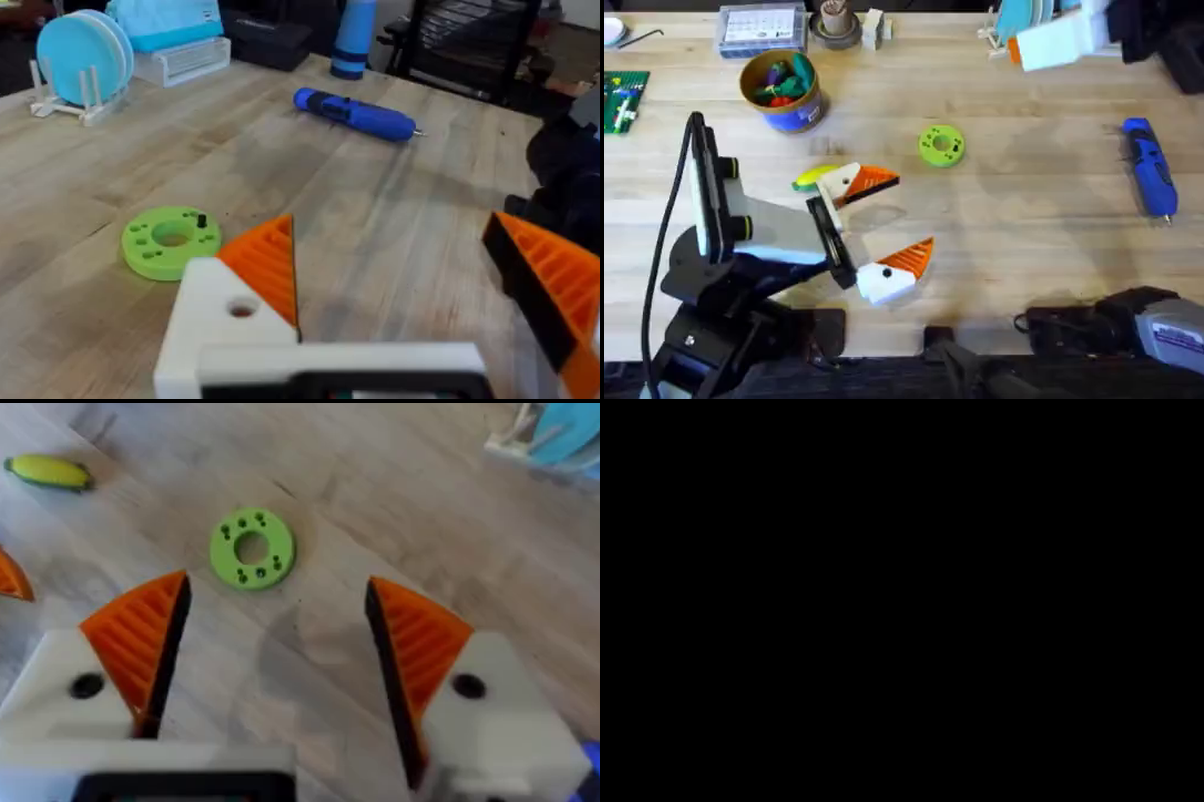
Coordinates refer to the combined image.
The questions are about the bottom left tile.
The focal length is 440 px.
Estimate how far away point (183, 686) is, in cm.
47.6
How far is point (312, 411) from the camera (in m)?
0.504
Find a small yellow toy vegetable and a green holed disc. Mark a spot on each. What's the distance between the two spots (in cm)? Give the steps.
Small yellow toy vegetable: at (50, 471), depth ≈ 48.6 cm
Green holed disc: at (252, 549), depth ≈ 48.3 cm
Offset in the image plane ≈ 24.1 cm
Depth offset = 48.6 - 48.3 = 0.3 cm
Distance = √(offset in the image plane² + depth offset²) = √(24.1² + 0.3²) = 24.1 cm
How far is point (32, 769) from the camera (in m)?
0.104
